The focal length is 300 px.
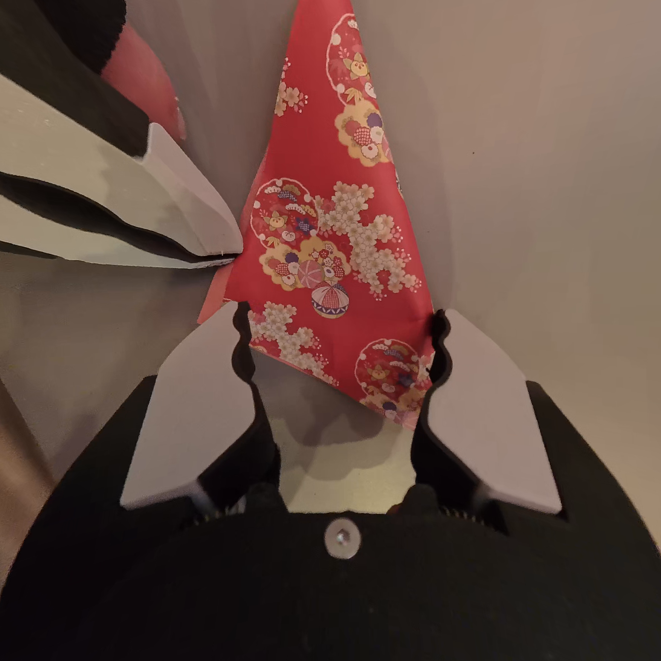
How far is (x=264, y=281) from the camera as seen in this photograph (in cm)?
13.5

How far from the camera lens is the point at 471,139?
0.403 feet

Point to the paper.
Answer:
[332, 223]

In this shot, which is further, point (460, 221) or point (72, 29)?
point (460, 221)

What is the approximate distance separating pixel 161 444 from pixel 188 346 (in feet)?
0.120

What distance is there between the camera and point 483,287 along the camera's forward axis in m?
0.137

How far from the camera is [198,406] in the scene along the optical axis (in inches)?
3.08

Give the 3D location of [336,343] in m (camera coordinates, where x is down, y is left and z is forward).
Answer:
(0.006, -0.003, 0.140)

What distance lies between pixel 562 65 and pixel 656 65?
0.037 meters

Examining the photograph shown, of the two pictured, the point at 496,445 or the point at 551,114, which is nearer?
the point at 496,445

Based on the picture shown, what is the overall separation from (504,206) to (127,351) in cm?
18.5

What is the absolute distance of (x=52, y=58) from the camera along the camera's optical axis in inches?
2.34

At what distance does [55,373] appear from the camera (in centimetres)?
15.2

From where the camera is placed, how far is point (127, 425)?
0.073 metres

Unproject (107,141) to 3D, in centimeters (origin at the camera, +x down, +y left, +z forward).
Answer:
(-4.4, 5.2, 7.2)

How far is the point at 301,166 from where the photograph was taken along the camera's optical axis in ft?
0.385

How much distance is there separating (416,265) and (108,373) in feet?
0.502

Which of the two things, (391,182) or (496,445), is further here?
(391,182)
